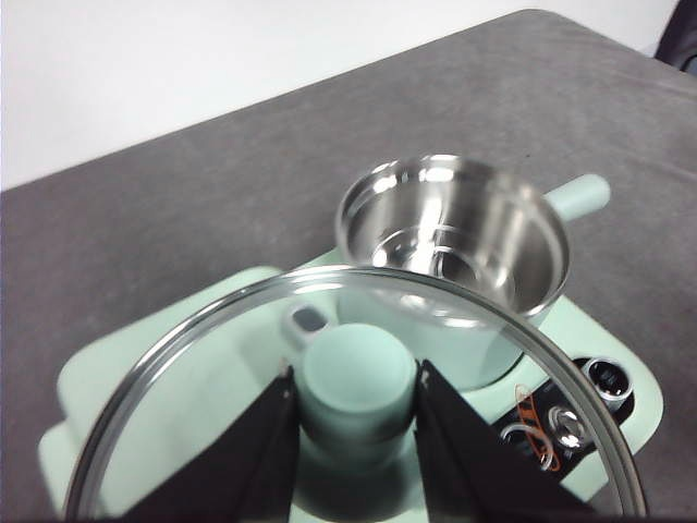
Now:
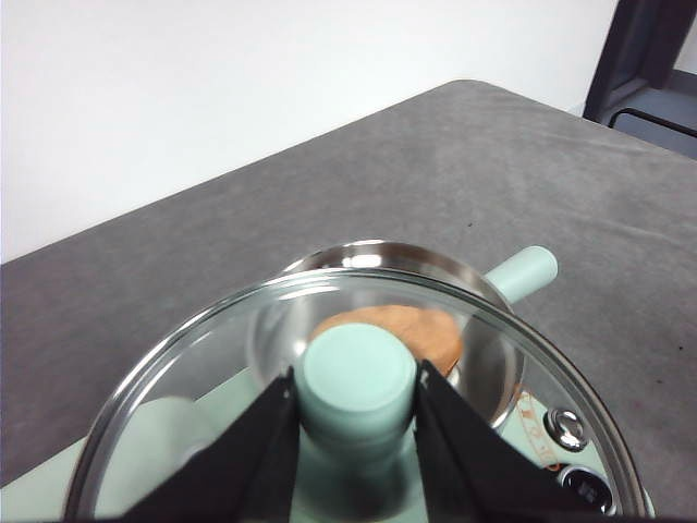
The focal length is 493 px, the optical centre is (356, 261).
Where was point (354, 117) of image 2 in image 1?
[422, 41]
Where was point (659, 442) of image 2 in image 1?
[679, 360]
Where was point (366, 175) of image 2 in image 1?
[430, 101]
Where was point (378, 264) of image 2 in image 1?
[450, 177]
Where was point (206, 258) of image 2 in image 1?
[280, 167]
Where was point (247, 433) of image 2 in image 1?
on the gripper
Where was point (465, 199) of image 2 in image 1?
[525, 131]
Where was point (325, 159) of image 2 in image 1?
[391, 82]
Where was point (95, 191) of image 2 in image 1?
[183, 95]
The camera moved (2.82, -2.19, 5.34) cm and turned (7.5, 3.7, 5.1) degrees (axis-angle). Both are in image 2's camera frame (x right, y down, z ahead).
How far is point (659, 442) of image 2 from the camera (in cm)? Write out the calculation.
Match in image 1: (679, 360)
Lens distortion: small
Corrected for the turn = (679, 360) rotated by (-7.5, -3.7, -5.1) degrees = (655, 396)
Parallax in y = 396 − 442 = -46 px
Pixels from centre = 396 − 261 = 135 px
Depth = (focal length × move down − pixels from centre × move ahead) ÷ parallax = (493 × (-2.19) − 135 × 5.34) ÷ (-46) = (-1079.67 − 720.9) ÷ (-46) = -1800.57 ÷ (-46) = 39.1 cm
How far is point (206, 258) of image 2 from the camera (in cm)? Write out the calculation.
Match in image 1: (280, 167)
Lens distortion: small
Corrected for the turn = (280, 167) rotated by (-7.5, -3.7, -5.1) degrees = (243, 240)
Parallax in x = 243 − 206 = 37 px
Pixels from centre = 243 − 356 = -113 px
Depth = (focal length × move right − pixels from centre × move ahead) ÷ parallax = (493 × 2.82 − (-113) × 5.34) ÷ 37 = (1390.26 − (-603.42)) ÷ 37 = 1993.68 ÷ 37 = 53.9 cm
